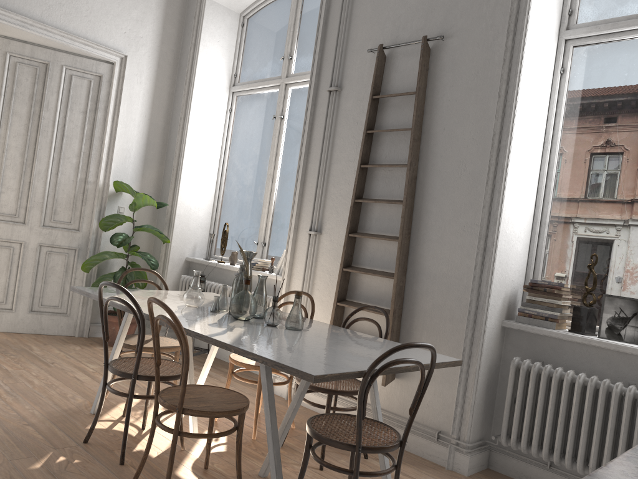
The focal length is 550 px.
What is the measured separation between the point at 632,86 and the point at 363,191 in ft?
6.06

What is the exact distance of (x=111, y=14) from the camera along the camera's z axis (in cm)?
557

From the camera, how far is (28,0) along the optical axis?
5011 mm

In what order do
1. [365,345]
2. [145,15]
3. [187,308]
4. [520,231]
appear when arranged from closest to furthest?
1. [365,345]
2. [187,308]
3. [520,231]
4. [145,15]

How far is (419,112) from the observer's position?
379cm

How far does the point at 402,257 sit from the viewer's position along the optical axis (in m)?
3.75

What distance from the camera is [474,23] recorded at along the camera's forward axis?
3.64 m

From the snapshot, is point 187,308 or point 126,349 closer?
point 187,308

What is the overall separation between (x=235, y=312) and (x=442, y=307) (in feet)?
4.49

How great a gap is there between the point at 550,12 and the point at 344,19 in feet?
5.23

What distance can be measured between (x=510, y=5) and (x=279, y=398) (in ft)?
10.7

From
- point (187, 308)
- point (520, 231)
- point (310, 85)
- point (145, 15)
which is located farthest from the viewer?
point (145, 15)

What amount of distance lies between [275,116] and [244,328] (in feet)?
10.9

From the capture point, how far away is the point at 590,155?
354cm

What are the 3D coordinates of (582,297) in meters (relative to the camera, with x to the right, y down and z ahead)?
(1.66, 0.34, 3.49)

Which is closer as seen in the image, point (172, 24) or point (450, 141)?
point (450, 141)

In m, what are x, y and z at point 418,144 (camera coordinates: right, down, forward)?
(0.69, -0.69, 3.81)

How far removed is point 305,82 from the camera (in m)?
5.43

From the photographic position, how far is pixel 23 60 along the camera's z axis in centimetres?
534

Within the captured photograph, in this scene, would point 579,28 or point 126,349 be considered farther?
point 126,349

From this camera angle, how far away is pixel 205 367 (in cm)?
398

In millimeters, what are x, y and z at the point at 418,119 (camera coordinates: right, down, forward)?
(681, -855, 3786)

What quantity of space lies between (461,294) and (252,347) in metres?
1.63
